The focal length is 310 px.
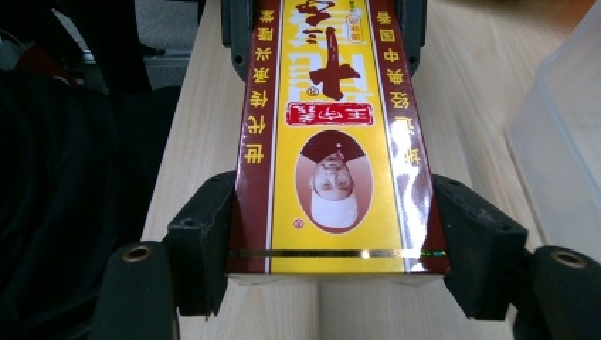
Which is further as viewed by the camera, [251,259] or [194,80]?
[194,80]

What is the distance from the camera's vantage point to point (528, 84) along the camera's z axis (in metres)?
0.233

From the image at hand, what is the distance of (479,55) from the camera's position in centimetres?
25.1

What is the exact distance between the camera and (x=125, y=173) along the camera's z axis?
0.883 feet

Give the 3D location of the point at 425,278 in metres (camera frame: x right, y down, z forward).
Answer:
(0.032, 0.027, 0.077)

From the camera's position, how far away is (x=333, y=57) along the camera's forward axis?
0.099m

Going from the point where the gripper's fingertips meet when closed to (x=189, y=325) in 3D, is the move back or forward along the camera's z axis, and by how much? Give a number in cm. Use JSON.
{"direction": "forward", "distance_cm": 4.3}

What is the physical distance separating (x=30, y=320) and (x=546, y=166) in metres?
0.336

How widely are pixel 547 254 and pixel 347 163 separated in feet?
0.155

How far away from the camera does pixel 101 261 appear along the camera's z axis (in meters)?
0.228

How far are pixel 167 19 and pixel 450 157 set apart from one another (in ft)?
4.689

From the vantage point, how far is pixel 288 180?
83 millimetres

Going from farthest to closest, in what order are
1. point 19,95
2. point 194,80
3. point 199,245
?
point 19,95 > point 194,80 > point 199,245

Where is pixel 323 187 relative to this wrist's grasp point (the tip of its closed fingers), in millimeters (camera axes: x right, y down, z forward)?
(-2, -4, -30)

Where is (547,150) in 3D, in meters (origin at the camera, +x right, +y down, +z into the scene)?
(0.129, -0.011, 0.158)

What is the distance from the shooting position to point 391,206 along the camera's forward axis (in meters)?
0.080

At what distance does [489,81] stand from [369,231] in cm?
22.1

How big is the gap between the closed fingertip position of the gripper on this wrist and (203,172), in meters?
0.115

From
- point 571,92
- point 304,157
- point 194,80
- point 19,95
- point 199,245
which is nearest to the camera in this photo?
point 199,245

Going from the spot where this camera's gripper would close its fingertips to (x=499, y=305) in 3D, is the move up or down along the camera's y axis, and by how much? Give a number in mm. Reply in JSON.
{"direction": "down", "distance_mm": 22}

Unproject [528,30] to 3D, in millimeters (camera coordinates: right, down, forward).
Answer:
(199, -122, 265)

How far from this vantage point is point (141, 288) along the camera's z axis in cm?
5.3

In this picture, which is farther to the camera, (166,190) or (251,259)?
(166,190)

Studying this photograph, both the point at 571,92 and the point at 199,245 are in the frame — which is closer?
the point at 199,245

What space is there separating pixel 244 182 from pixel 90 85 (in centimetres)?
139.0

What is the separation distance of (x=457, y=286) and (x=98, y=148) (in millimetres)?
298

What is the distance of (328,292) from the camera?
0.162 m
